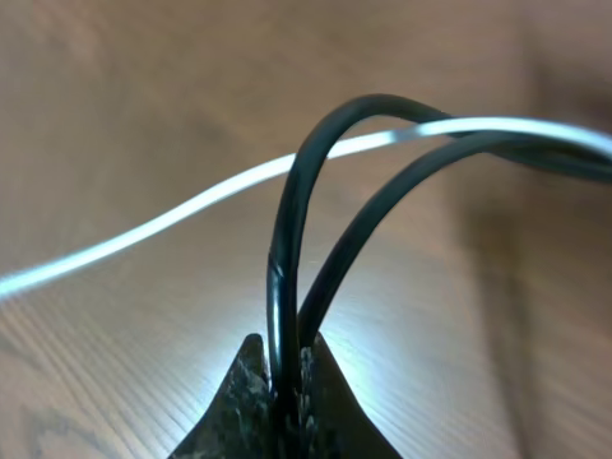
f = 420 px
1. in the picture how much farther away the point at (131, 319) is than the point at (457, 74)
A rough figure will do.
46 millimeters
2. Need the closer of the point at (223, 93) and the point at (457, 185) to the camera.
The point at (457, 185)
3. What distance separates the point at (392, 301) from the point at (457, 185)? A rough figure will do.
57 millimeters
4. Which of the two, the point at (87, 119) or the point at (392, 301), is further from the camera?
The point at (87, 119)
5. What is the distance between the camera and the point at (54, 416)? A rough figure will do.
243 millimeters
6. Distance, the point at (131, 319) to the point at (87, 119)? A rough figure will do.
128 millimeters
